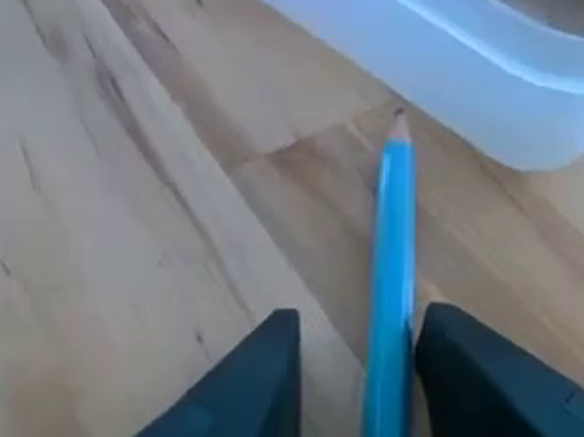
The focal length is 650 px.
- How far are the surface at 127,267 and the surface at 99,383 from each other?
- 1.7 cm
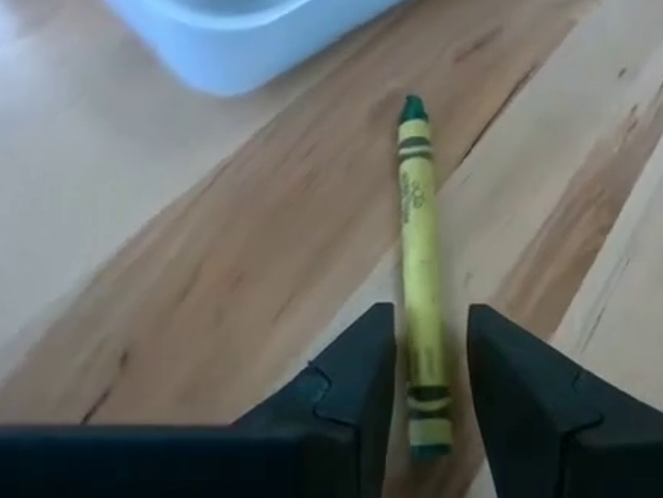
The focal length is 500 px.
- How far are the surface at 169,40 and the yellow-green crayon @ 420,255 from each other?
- 7.2 cm
